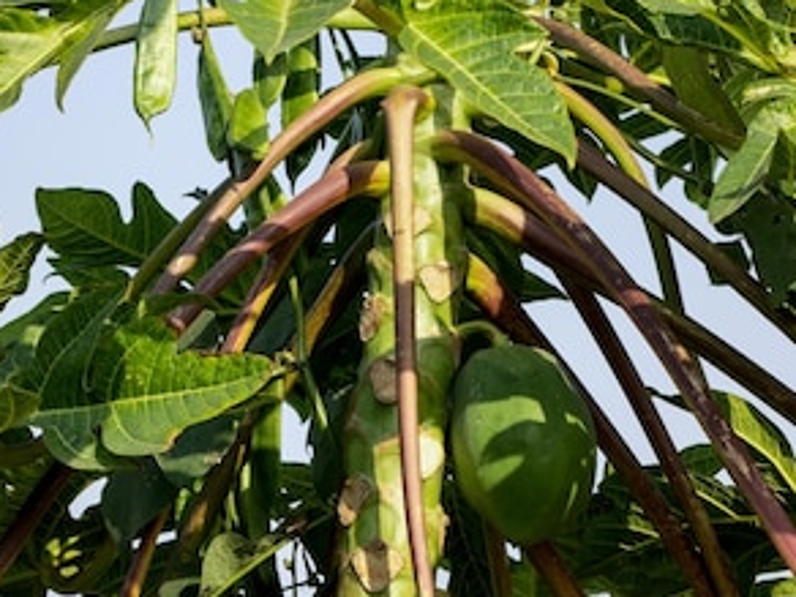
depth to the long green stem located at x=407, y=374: 2.54 meters
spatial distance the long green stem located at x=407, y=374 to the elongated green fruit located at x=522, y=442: 0.12 meters
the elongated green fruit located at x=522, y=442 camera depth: 2.59 meters
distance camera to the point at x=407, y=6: 2.57 meters
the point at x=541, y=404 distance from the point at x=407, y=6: 0.34 meters
